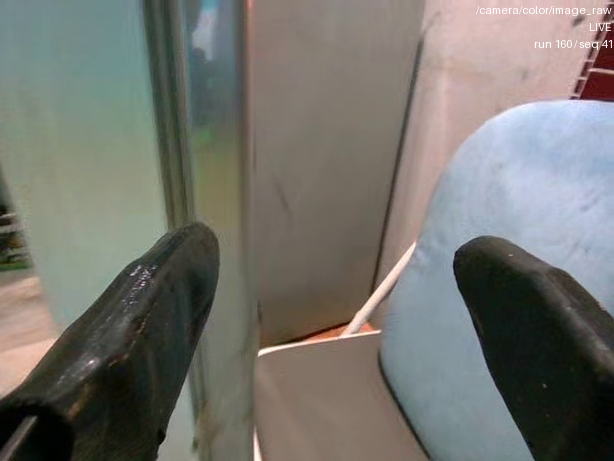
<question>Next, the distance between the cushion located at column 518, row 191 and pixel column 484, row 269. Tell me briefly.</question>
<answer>From the cushion located at column 518, row 191 to pixel column 484, row 269 it is 41.7 cm.</answer>
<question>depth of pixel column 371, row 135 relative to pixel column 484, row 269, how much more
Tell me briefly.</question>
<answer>Relative to pixel column 484, row 269, pixel column 371, row 135 is further back by 76.4 cm.</answer>
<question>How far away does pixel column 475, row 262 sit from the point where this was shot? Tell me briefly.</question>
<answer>From where the picture was taken, pixel column 475, row 262 is about 9.5 cm away.</answer>
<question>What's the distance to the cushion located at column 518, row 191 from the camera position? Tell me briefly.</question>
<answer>The z-distance from the camera to the cushion located at column 518, row 191 is 44.9 cm.</answer>
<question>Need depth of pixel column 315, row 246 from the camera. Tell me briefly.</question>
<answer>In camera coordinates, pixel column 315, row 246 has a depth of 88.4 cm.</answer>
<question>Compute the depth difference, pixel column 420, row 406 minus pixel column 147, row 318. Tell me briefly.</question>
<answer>Pixel column 420, row 406 is farther from the camera than pixel column 147, row 318 by 42.2 cm.</answer>
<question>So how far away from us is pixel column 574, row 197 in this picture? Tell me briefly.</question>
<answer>Pixel column 574, row 197 is at a depth of 39.5 cm.</answer>
